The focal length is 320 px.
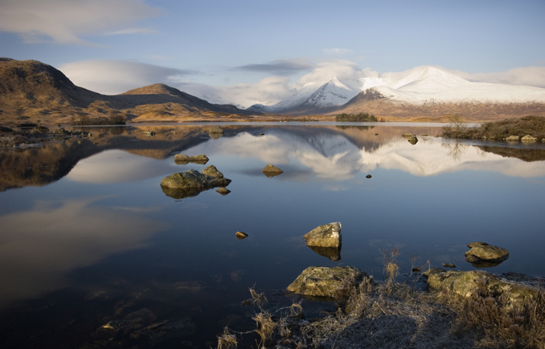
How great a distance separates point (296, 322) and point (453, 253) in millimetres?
5678

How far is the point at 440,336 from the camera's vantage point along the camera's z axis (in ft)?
17.6

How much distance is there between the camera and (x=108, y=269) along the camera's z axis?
831 cm

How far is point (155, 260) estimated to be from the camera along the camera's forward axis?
348 inches

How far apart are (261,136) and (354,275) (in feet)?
149

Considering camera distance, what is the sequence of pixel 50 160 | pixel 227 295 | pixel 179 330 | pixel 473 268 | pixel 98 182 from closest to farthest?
pixel 179 330 → pixel 227 295 → pixel 473 268 → pixel 98 182 → pixel 50 160

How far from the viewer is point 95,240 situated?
10.2m

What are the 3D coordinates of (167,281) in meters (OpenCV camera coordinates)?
(-2.53, 2.56, 7.70)

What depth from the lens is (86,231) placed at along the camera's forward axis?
35.8 ft

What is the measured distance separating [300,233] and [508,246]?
6.33 m

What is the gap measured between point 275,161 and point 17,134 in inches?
1637

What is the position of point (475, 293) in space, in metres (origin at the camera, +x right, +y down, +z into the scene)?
(3.77, 2.22, 5.96)

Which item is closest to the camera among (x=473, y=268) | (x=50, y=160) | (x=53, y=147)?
(x=473, y=268)

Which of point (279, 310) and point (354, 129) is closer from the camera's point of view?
point (279, 310)

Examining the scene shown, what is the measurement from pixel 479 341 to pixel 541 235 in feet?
25.8

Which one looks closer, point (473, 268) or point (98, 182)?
point (473, 268)

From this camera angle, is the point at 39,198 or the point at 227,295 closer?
the point at 227,295

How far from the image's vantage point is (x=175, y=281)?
7.66 metres

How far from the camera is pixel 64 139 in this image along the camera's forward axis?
48000 millimetres

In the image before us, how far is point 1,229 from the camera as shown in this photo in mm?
11023

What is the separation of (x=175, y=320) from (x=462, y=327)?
17.1 ft

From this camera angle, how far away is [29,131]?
58.5 metres

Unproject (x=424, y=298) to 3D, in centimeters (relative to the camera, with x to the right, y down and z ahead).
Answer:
(313, 256, 662)
